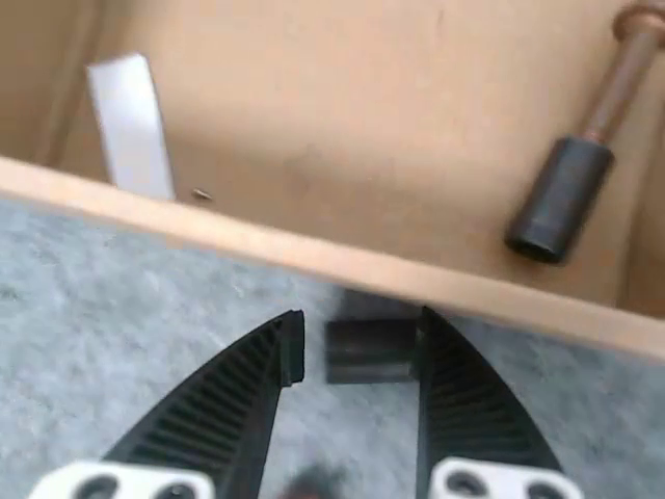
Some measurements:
What's the camera depth reading for the surface at (513, 176)?
=> That's 138mm.
From where this photo was taken, how far away is the surface at (92, 377)?
=> 133mm from the camera.
Range to the surface at (156, 125)?
=> Around 141mm.
The surface at (225, 304) — depth?
=> 134mm or so.
Camera-to-surface at (59, 329) range?
=> About 134mm from the camera.
